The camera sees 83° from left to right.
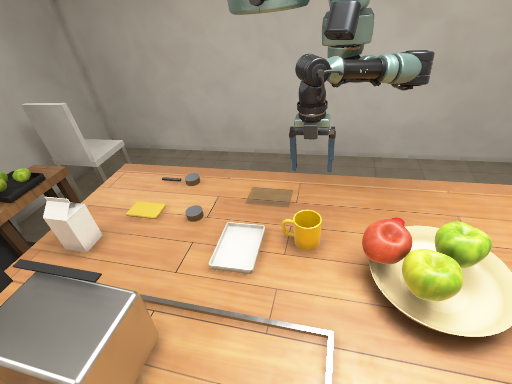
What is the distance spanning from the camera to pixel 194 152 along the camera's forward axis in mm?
3350

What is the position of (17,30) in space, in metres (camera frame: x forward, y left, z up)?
(2.466, 2.033, 1.377)

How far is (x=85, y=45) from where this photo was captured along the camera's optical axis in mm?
2942

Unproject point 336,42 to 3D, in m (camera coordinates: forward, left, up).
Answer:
(0.899, -0.250, 0.465)

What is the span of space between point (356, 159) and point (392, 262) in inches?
92.85

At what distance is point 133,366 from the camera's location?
23.27 inches

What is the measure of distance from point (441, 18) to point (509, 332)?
2307 mm

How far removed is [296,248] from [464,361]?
1.456ft

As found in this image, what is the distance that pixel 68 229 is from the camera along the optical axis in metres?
0.88

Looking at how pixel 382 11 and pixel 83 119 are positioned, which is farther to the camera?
pixel 83 119

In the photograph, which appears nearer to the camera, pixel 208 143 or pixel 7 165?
pixel 7 165

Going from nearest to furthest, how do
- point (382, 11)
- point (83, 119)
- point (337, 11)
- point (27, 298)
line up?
1. point (27, 298)
2. point (337, 11)
3. point (382, 11)
4. point (83, 119)

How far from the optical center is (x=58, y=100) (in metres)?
2.87

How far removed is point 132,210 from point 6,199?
115.7cm

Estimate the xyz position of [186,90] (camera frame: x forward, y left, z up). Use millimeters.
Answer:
(2961, 711, 1039)

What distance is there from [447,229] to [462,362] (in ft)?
0.89

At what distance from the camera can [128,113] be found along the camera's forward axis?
10.883ft

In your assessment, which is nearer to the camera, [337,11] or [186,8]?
[337,11]

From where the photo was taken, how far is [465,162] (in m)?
2.66

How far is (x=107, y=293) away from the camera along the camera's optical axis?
578 mm

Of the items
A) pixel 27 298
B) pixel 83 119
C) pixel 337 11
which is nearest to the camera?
pixel 27 298

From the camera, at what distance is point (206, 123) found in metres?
3.14

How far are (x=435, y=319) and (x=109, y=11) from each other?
10.891 feet
